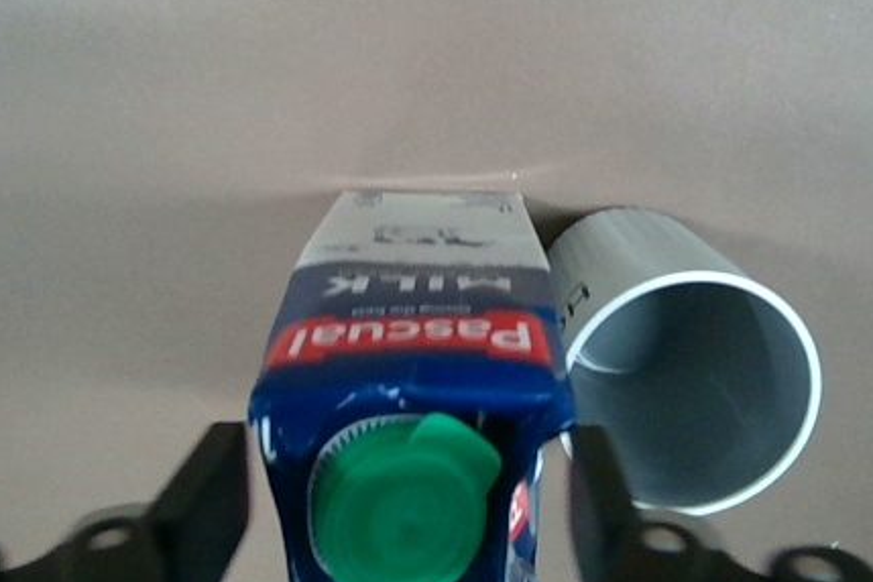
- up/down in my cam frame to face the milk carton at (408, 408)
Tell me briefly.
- Up from the camera's view.
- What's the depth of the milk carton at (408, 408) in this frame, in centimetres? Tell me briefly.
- Somewhere near 14.8 cm.
